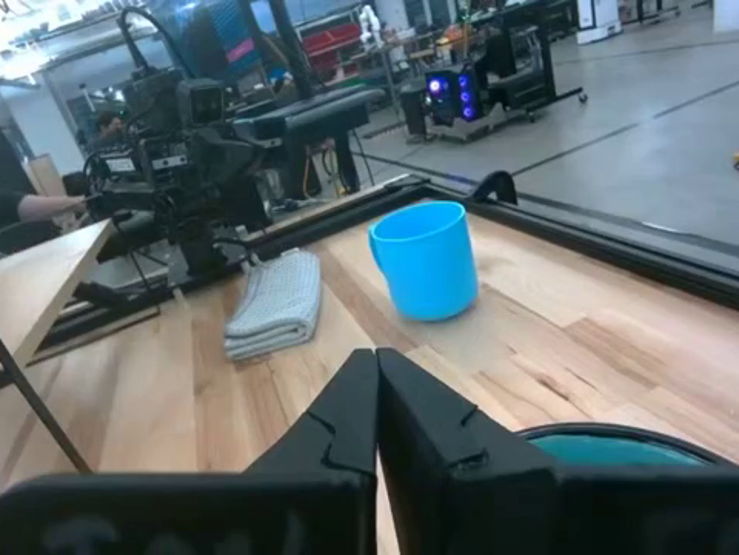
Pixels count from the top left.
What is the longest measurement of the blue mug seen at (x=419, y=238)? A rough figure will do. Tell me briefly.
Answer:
Best guess, 12 centimetres.
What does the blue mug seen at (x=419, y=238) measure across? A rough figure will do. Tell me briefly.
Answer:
Just about 8 centimetres.
